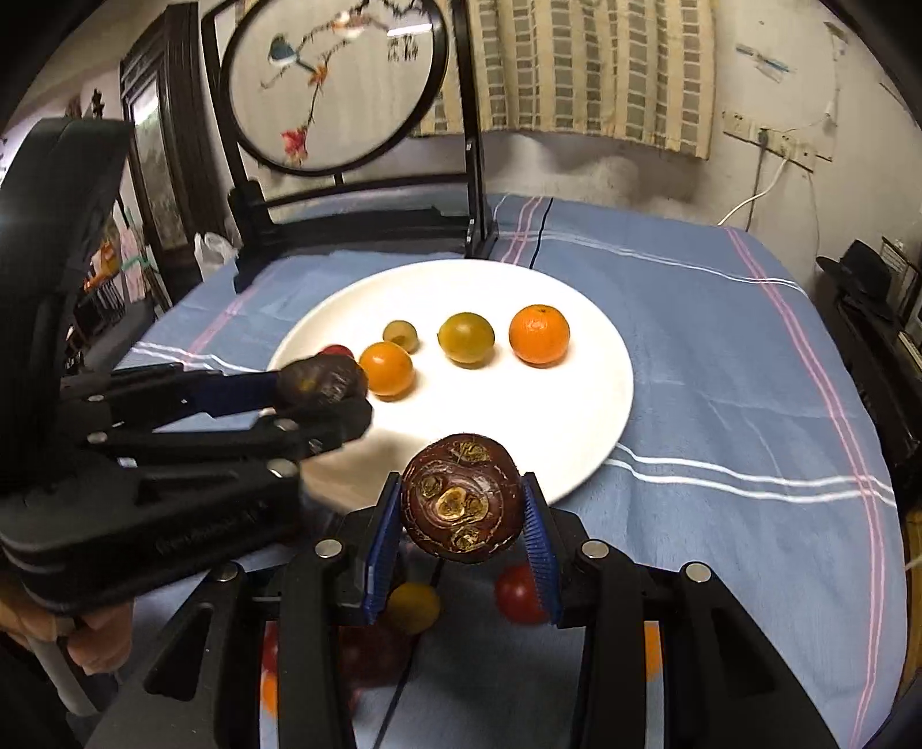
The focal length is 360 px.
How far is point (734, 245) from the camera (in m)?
0.401
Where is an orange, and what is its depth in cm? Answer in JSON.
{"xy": [539, 331], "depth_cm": 24.2}
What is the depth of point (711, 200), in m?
0.728
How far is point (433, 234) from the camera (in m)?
0.386
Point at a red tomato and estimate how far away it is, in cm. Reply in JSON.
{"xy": [517, 594], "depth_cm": 13.9}
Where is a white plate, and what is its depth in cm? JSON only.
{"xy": [558, 419], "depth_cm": 22.6}
